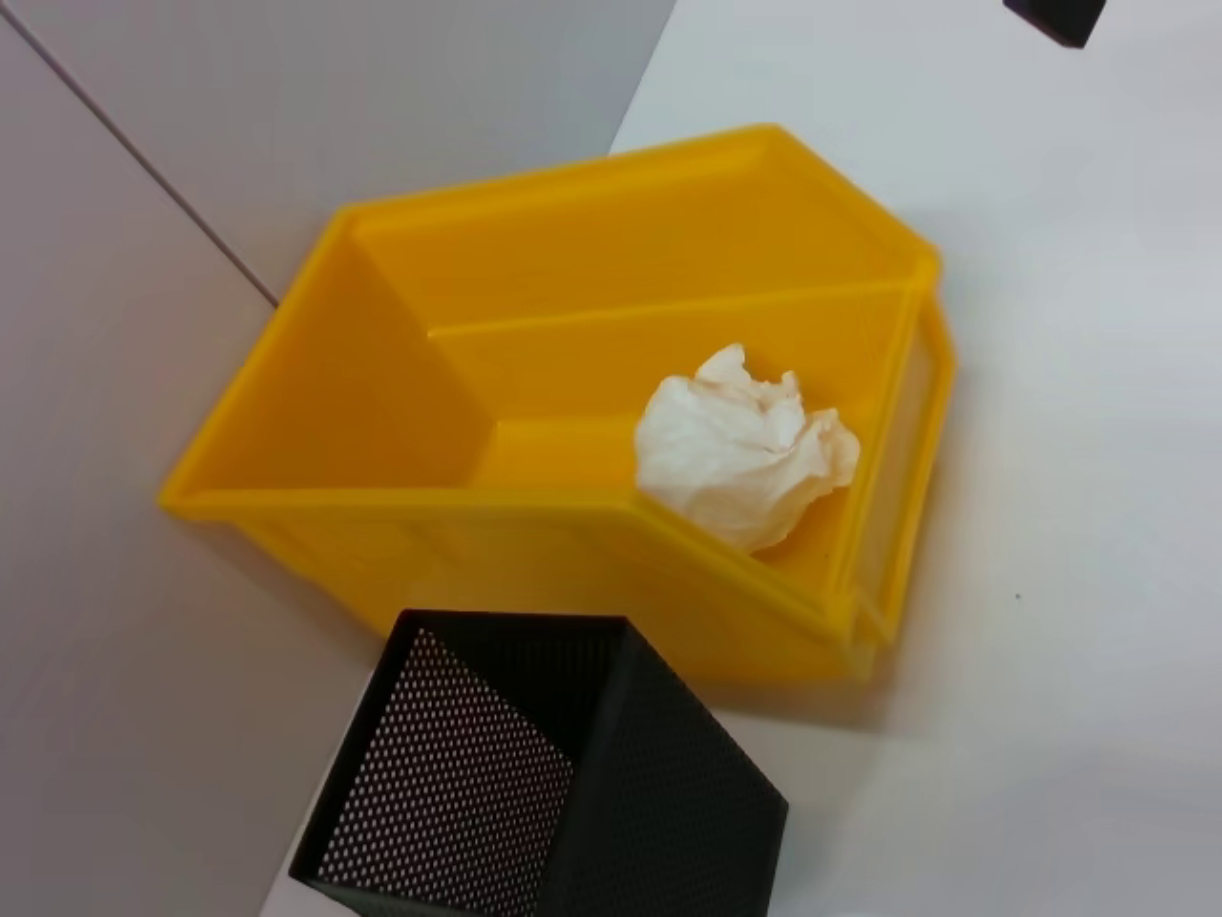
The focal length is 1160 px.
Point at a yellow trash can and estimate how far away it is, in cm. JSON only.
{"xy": [417, 438], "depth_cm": 46.7}
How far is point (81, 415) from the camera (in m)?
0.361
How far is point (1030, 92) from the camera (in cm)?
49.0
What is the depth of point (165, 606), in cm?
38.4
